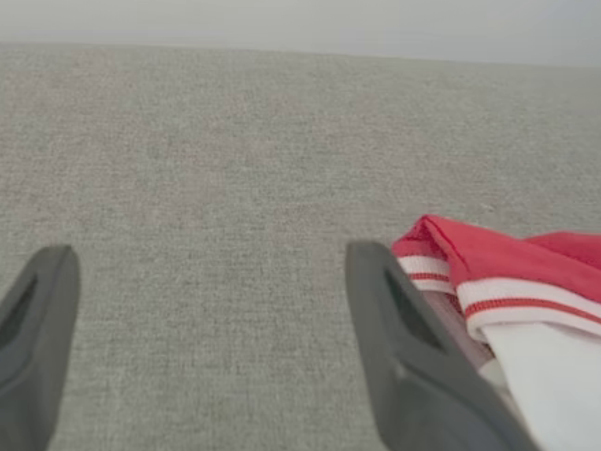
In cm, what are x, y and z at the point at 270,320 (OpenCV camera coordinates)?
(-1.0, 3.1, 22.8)

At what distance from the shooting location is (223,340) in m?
0.219

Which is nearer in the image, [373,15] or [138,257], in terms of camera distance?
[138,257]

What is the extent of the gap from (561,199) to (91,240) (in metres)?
0.194

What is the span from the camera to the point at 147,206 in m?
0.266

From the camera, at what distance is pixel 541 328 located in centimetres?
20.0

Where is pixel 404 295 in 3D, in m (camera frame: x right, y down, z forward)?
(0.013, 0.009, 0.093)

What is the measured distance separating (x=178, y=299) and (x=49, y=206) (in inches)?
2.88

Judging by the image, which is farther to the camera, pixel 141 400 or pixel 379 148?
pixel 379 148

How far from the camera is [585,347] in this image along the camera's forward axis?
20.0cm

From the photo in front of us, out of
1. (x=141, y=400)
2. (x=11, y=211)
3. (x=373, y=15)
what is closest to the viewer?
(x=141, y=400)

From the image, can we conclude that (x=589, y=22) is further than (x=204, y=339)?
Yes

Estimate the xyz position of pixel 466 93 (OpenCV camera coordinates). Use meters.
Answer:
(0.089, -0.072, 0.371)

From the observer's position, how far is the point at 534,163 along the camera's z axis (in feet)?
1.033

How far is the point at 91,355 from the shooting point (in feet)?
0.689

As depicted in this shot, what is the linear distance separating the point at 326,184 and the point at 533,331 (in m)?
0.113

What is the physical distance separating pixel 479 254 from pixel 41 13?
0.469 meters

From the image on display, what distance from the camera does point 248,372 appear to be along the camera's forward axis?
0.212 meters

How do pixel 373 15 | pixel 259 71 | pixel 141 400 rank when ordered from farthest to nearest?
pixel 373 15 > pixel 259 71 > pixel 141 400

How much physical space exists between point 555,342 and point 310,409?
0.071 meters

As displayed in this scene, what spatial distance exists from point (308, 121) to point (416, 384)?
0.258 meters

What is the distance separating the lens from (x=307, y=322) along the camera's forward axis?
0.229 m

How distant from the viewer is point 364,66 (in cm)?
38.9
